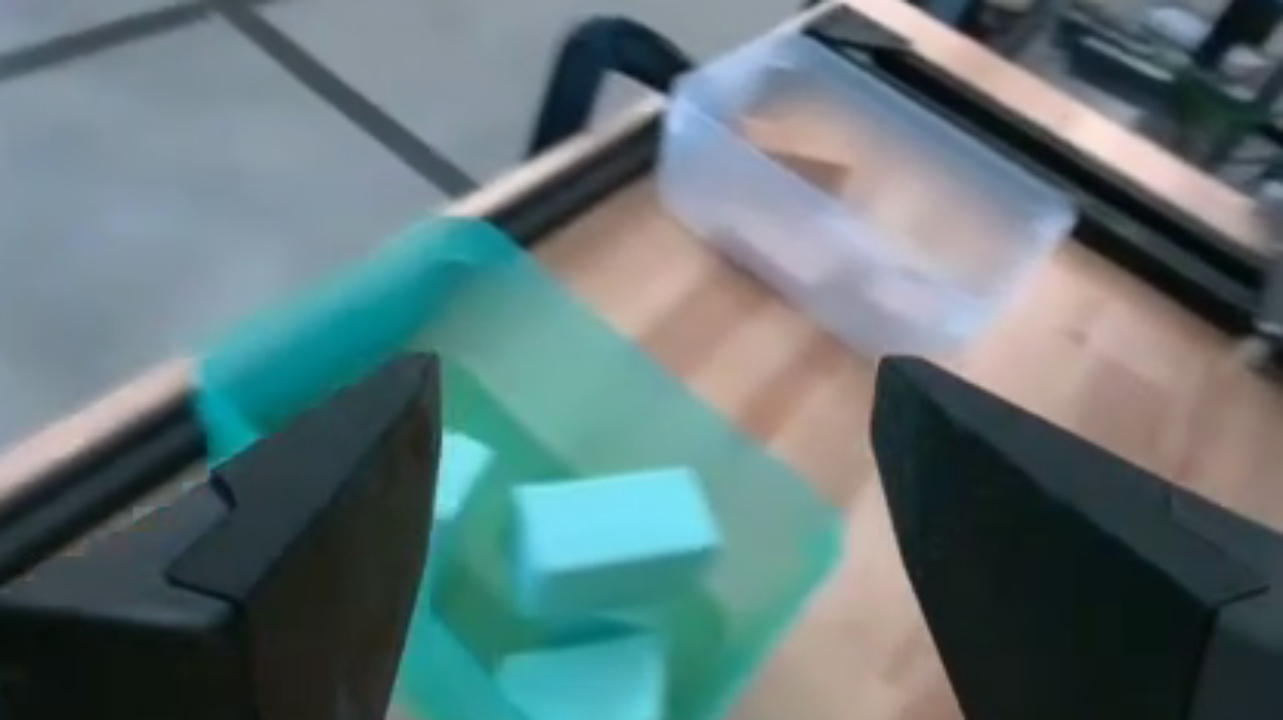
The object referred to as the small teal block @ (616, 542) is roughly 0.06 m long.
The span of the small teal block @ (616, 542) from edge to edge is 0.04 m.
The small teal block @ (616, 542) has a depth from the camera of 0.30 m.
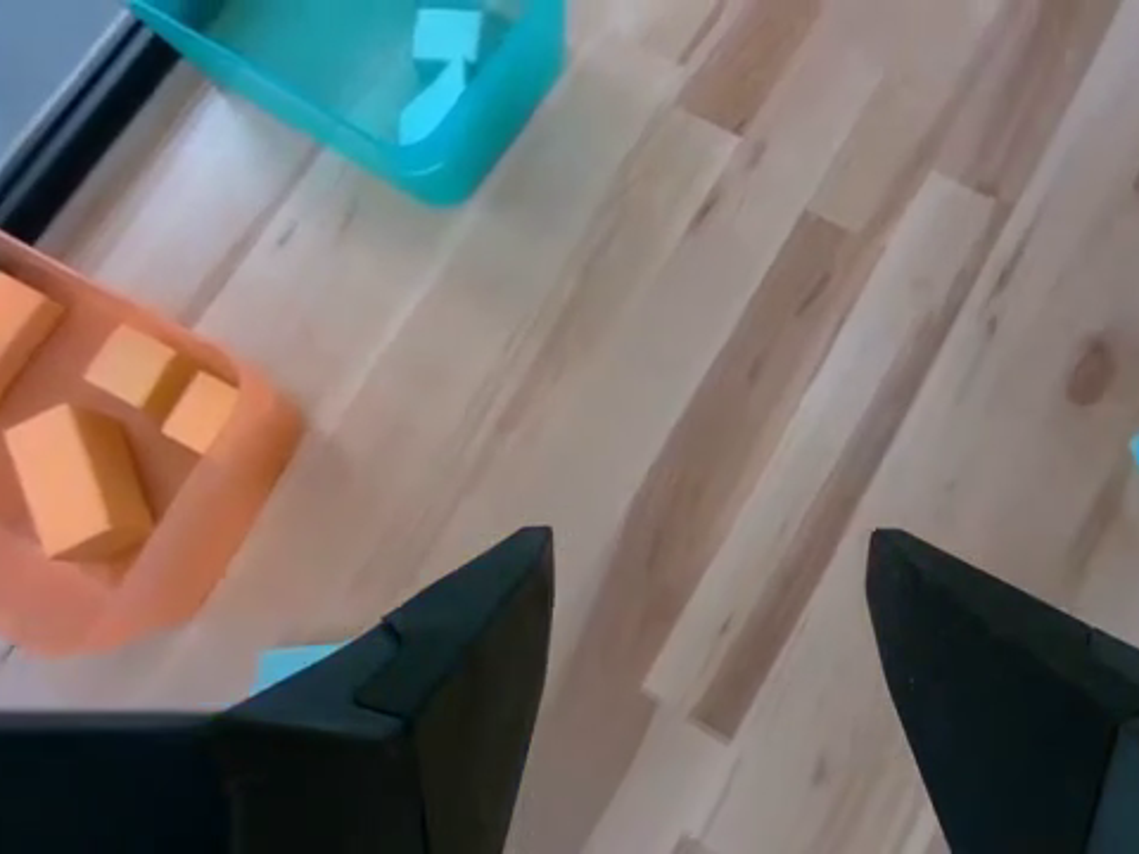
The object referred to as the orange block @ (70, 451) is roughly 0.07 m long.
The orange block @ (70, 451) has a depth from the camera of 0.32 m.
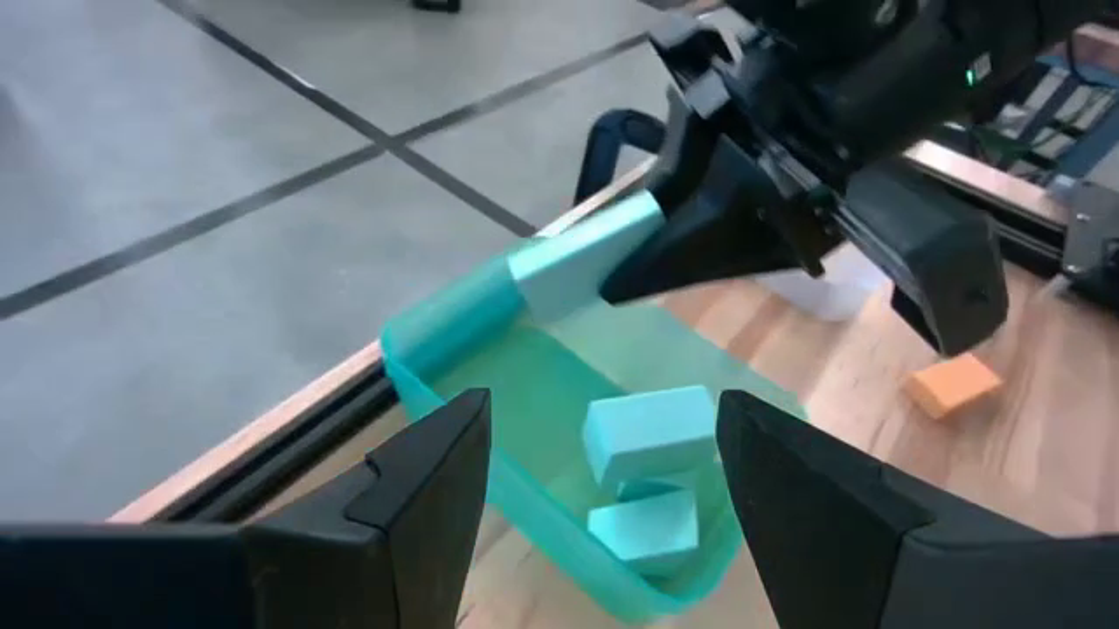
The teal bin has a depth from the camera of 0.34 m.
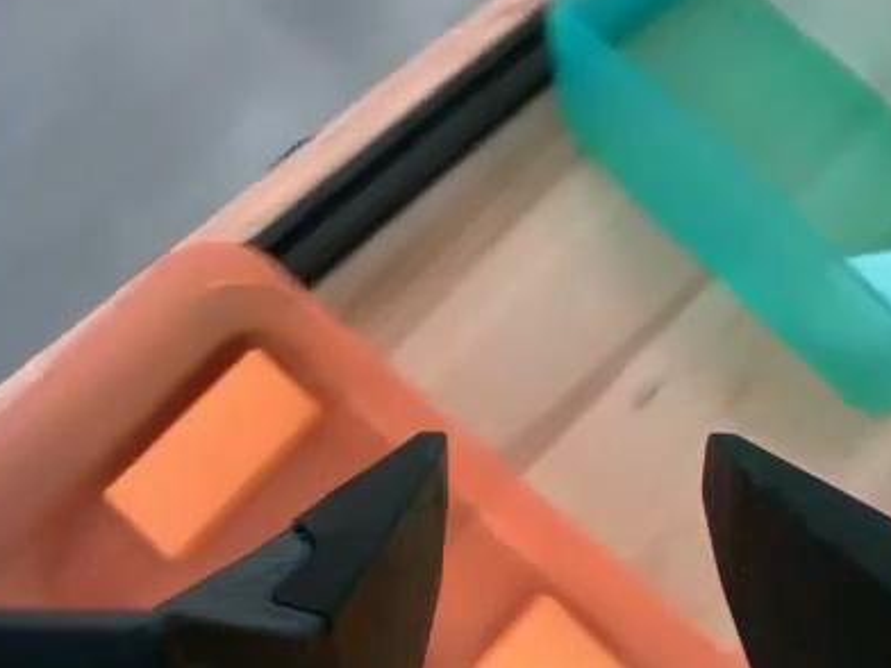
The orange bin has a depth from the camera of 0.21 m.
